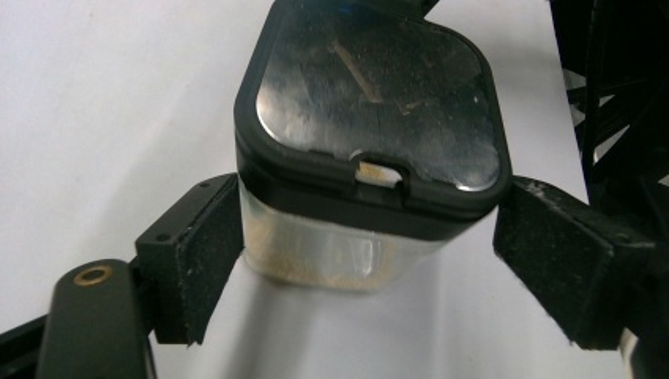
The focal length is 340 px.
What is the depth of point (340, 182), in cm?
8.5
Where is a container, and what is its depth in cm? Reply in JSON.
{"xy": [374, 166], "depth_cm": 9.1}
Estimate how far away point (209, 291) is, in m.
0.080
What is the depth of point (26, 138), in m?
0.155
